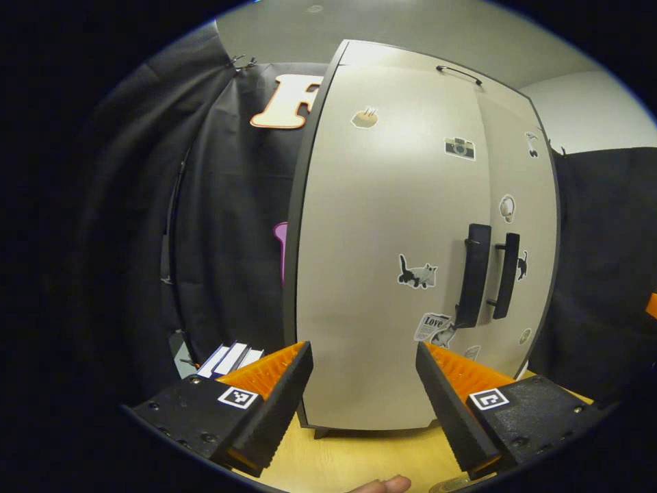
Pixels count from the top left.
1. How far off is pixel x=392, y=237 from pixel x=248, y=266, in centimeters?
49.8 cm
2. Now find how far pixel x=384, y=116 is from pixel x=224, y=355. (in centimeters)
59.2 cm
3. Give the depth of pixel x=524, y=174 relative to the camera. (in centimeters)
25.6 cm
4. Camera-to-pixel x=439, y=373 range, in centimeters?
8.7 cm
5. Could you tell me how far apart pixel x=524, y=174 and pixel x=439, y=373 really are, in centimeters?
40.9 cm
